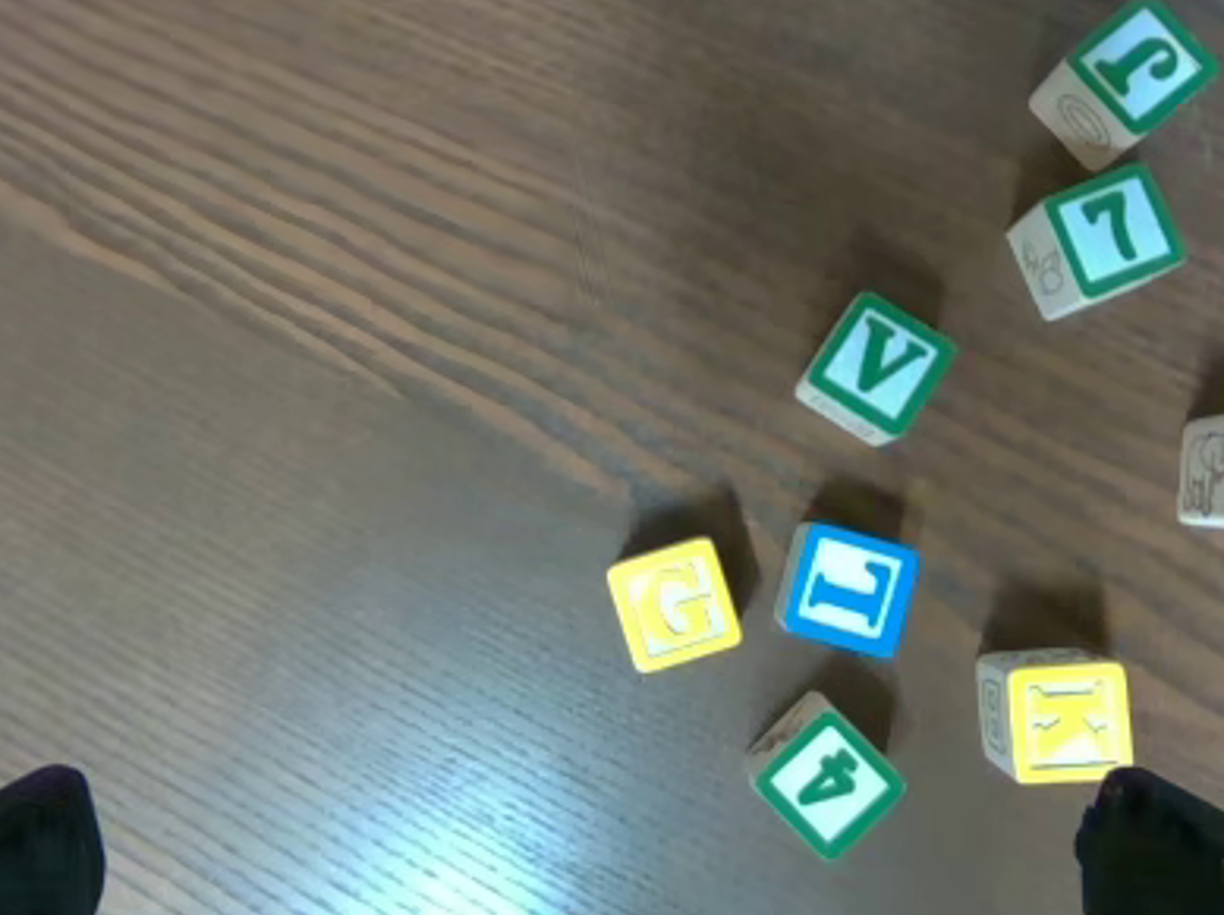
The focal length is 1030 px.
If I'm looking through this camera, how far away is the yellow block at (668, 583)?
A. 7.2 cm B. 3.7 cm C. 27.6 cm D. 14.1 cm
C
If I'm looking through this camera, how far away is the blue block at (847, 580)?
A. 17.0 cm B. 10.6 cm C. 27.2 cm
C
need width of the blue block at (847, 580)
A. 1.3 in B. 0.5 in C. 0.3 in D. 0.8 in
A
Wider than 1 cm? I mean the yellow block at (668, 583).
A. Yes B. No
A
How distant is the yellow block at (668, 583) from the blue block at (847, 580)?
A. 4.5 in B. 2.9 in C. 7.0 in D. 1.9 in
D
